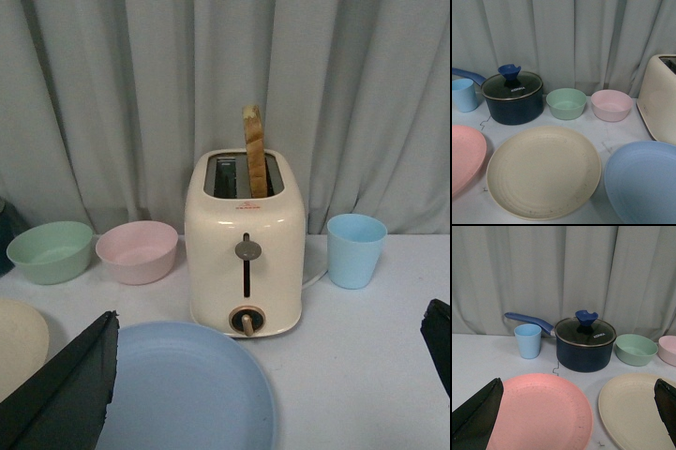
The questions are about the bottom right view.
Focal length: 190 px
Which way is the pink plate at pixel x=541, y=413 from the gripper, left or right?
From what I can see, left.
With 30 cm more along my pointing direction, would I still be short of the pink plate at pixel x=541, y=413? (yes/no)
no
